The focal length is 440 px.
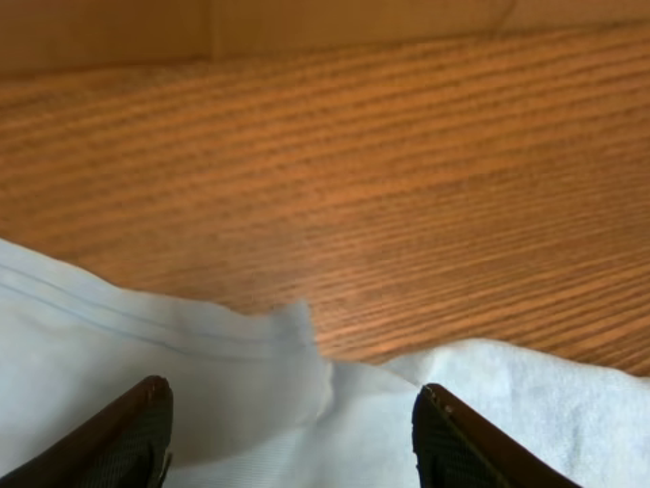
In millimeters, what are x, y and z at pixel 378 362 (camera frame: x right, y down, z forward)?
(20, 44, 165)

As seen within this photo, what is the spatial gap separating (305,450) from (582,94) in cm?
21.6

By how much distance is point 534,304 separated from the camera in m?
0.186

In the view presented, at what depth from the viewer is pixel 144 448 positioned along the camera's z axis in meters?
0.078

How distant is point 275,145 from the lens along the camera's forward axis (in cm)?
18.5

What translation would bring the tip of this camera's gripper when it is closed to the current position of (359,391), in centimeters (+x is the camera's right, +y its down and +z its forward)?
(1.9, 1.9, 6.4)

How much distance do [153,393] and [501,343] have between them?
137 mm

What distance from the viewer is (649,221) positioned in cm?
21.2

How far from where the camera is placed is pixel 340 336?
165 mm

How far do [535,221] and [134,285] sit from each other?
169 mm

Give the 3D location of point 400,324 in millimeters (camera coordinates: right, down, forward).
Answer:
(29, 31, 171)

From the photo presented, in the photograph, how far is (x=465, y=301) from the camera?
0.591 feet

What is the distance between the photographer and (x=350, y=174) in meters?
0.188

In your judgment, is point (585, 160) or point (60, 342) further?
point (585, 160)

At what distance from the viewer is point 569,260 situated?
0.644ft

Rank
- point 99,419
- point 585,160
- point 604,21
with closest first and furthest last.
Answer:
1. point 99,419
2. point 585,160
3. point 604,21

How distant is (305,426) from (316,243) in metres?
0.068

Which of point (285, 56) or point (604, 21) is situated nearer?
point (285, 56)

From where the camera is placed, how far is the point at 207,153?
0.178m

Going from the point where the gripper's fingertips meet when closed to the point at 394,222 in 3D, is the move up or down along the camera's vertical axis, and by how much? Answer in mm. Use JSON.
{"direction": "up", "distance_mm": 43}

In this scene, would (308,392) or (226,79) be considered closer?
(308,392)

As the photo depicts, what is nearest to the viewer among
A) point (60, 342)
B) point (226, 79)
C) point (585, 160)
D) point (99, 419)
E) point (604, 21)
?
point (99, 419)

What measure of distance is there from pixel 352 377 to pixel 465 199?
0.092 m

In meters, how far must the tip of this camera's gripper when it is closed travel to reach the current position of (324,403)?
0.065

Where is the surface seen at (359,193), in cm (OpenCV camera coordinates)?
(1.4, -2.1, 18.6)

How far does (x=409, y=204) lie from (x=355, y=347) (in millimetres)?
65

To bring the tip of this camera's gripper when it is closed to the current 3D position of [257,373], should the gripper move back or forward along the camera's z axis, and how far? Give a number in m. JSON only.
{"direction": "forward", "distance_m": 0.060}
